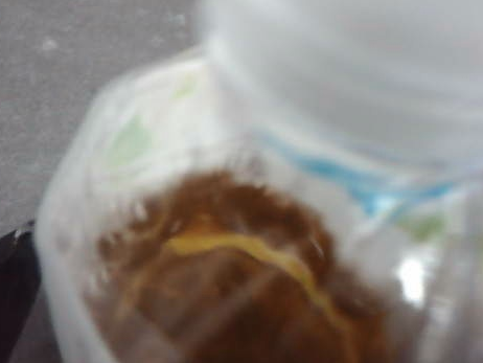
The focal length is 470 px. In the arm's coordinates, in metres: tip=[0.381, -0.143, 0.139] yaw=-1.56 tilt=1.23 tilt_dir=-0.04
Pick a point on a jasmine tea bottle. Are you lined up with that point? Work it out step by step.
Jasmine tea bottle: at (230, 262)
Where the gripper would land if lowered straight down: (206, 336)
Error right in the picture: about 0.008 m
Error up in the picture: about 0.030 m
Picture right, in the arm's axes = (cos(yaw), sin(yaw)) = (cos(-1.56), sin(-1.56)) = (0.011, -1.000)
Picture up, in the arm's axes = (-sin(yaw), cos(yaw)) = (1.000, 0.011)
Move = error right * picture right + error up * picture up = 0.008 * (0.011, -1.000) + 0.030 * (1.000, 0.011) = (0.030, -0.008) m
New position = tip + move = (0.381, -0.143) + (0.030, -0.008) = (0.411, -0.151) m
Distance to move = sqrt(0.030^2 + (-0.008)^2) = 0.031 m
Lined up (within 0.02 m)? 0.031 >= 0.02, so no
